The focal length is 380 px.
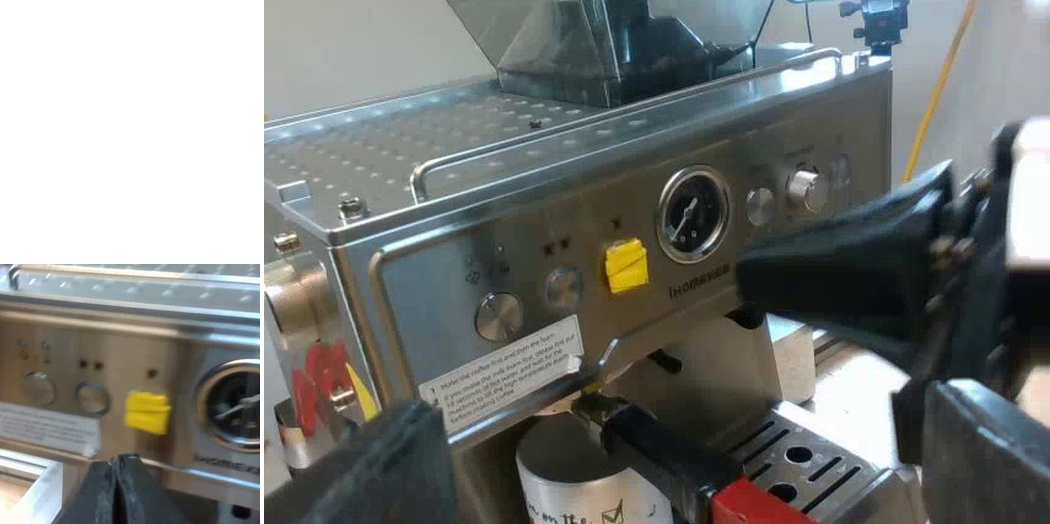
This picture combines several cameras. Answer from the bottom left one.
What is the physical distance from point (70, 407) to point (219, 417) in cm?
7.7

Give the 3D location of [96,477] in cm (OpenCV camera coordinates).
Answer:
(-0.9, 2.2, 10.2)

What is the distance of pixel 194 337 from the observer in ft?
0.556

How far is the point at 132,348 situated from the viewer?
18.0cm

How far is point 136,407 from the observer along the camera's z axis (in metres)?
0.189

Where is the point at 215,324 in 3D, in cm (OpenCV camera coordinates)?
(3.6, -2.9, 16.5)

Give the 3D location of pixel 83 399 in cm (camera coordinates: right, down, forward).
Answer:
(-2.4, 0.3, 19.9)

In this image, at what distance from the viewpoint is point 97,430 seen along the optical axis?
206 millimetres

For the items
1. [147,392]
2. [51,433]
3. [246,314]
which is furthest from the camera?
[51,433]

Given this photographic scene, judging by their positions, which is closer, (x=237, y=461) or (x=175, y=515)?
(x=175, y=515)

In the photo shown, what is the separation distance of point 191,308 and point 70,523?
0.114 m

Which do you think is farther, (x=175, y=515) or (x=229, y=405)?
(x=229, y=405)

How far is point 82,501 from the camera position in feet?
0.300

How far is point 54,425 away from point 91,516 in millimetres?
133

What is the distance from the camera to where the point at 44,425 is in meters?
0.215

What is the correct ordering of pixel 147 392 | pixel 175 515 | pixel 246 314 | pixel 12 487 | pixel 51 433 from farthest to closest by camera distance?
pixel 12 487 → pixel 51 433 → pixel 147 392 → pixel 246 314 → pixel 175 515

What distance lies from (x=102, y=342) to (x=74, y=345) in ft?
0.047

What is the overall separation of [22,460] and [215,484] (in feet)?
1.323

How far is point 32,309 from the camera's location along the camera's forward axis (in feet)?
0.607

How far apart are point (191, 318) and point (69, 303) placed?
57mm

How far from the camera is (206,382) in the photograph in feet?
0.581

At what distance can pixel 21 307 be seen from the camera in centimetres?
18.6
